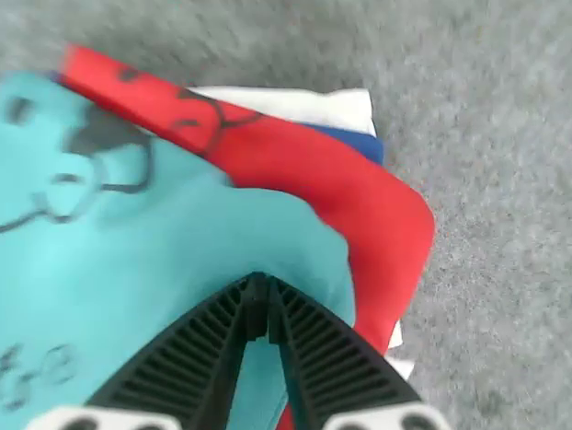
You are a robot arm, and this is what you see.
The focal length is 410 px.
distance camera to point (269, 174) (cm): 15.5
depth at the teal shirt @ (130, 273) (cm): 13.5
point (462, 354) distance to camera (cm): 20.3
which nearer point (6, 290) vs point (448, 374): point (6, 290)
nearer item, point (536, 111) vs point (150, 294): point (150, 294)
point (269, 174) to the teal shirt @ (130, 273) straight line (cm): 5.9
